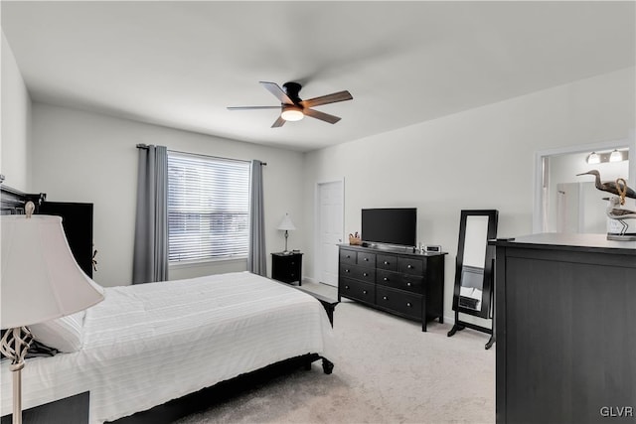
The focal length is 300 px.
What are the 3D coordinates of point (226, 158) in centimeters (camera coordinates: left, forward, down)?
(161, 518, -94)

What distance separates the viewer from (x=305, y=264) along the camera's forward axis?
6301mm

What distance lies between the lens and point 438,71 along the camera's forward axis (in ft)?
8.95

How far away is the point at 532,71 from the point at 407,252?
2384 mm

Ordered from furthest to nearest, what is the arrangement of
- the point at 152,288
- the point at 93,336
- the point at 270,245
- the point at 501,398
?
the point at 270,245, the point at 152,288, the point at 93,336, the point at 501,398

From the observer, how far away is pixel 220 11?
195 cm

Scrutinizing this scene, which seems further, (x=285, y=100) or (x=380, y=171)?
(x=380, y=171)

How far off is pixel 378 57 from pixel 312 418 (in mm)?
2808

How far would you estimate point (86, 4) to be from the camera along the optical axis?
188 cm

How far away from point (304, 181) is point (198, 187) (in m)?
2.21

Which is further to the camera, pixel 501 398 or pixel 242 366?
pixel 242 366

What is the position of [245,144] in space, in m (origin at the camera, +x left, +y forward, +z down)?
(1.32, 5.43, -1.24)

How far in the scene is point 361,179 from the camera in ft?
16.9

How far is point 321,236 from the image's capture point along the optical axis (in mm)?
6086

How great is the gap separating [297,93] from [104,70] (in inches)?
70.3

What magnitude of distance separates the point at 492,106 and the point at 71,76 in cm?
450

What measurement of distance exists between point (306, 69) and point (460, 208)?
2.57 m

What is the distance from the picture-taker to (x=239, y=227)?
543 centimetres

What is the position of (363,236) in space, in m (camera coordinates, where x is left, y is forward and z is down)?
(-0.73, 4.76, 0.40)

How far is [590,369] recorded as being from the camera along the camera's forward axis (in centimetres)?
91

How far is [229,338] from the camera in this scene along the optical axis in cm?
210

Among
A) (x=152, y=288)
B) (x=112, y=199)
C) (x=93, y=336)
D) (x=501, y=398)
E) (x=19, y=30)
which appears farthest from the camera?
(x=112, y=199)

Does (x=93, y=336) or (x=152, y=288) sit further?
(x=152, y=288)
